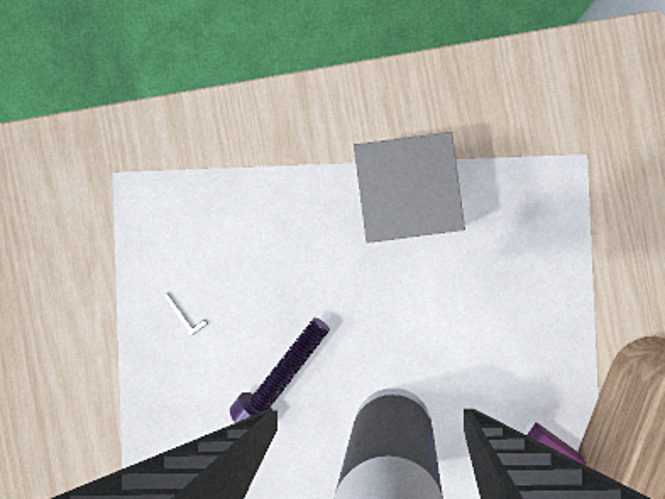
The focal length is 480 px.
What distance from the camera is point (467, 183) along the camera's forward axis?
34.5cm

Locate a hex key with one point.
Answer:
(183, 317)

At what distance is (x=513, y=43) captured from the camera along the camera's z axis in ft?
1.109

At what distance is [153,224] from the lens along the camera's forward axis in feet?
1.256

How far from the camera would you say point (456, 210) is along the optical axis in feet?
0.942

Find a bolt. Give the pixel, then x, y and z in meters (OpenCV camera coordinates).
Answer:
[280,372], at (-0.033, 0.086, 0.350)

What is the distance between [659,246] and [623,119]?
0.101 m

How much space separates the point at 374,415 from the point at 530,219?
17.9 cm

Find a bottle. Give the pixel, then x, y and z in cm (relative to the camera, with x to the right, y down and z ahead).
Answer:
(390, 471), at (3.0, 10.8, 23.7)

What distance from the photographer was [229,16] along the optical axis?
51.40 inches

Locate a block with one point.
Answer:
(408, 186)

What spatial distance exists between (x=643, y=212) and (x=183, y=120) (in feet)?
1.168

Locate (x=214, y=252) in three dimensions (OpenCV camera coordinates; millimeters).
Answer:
(-84, 2, 377)

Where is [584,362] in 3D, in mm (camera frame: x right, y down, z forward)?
(191, 86, 337)

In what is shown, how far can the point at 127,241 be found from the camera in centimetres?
38.6

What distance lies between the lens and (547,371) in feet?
1.119

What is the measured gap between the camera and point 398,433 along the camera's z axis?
0.279 metres
